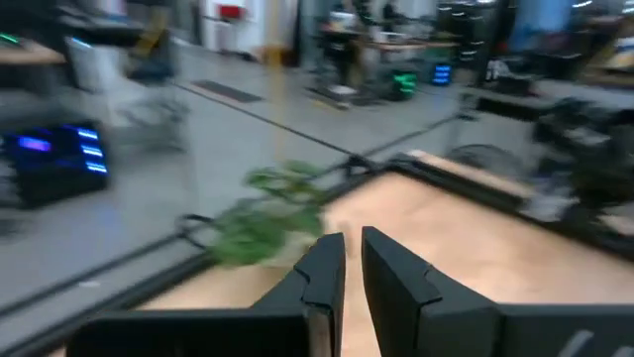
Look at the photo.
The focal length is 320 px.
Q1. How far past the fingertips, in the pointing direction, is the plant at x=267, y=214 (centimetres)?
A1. 24 cm

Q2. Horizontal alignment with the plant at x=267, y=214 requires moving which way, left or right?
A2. left

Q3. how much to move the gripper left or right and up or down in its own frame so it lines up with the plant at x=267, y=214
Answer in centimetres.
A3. left 7 cm; down 11 cm

